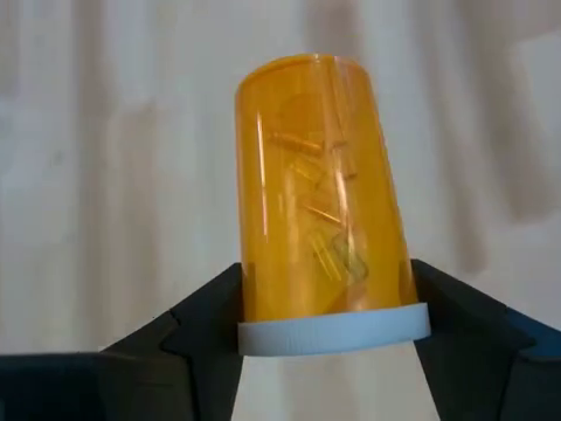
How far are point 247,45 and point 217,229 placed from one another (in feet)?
0.48

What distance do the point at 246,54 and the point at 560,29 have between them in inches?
8.26

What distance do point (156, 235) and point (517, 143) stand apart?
0.26 m

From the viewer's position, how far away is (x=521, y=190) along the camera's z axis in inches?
8.60

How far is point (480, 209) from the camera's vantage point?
0.735 ft

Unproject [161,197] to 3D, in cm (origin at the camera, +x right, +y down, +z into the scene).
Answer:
(-9.3, -1.0, 29.9)

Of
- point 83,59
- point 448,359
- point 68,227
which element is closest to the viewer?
point 448,359

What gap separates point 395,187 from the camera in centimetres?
24.2

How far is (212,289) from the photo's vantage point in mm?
86

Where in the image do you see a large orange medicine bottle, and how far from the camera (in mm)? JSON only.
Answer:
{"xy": [319, 200], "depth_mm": 83}

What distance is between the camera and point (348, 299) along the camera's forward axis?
0.252 ft

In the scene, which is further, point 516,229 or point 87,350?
point 87,350

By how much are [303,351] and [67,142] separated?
0.34 meters

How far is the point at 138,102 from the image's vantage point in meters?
0.32

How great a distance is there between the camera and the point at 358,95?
0.09 meters

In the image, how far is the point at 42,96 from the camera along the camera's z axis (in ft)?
1.18

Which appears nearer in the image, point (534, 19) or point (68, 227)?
point (534, 19)

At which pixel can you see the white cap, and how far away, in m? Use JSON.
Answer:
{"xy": [334, 331], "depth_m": 0.072}

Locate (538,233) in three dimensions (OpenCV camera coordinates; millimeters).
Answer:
(148, 13, 212)
